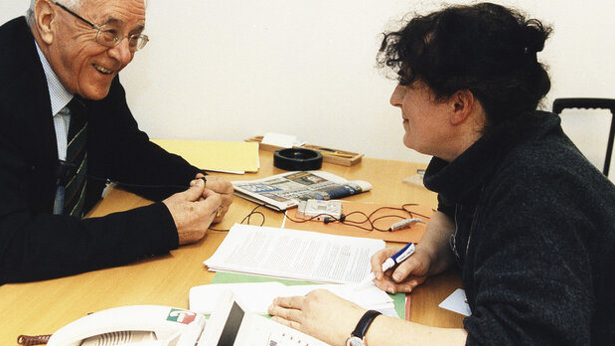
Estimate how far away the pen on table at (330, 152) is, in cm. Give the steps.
Edge pixels: (308, 148), (356, 153)
Physical span ≈ 19.1 cm
Span in the image = √((356 − 308)² + (153 − 148)²) = 48 px
Focal length ≈ 530 px
Distance = focal length × physical span ÷ span in the image = 530 × 19.1 ÷ 48 = 210.9 cm
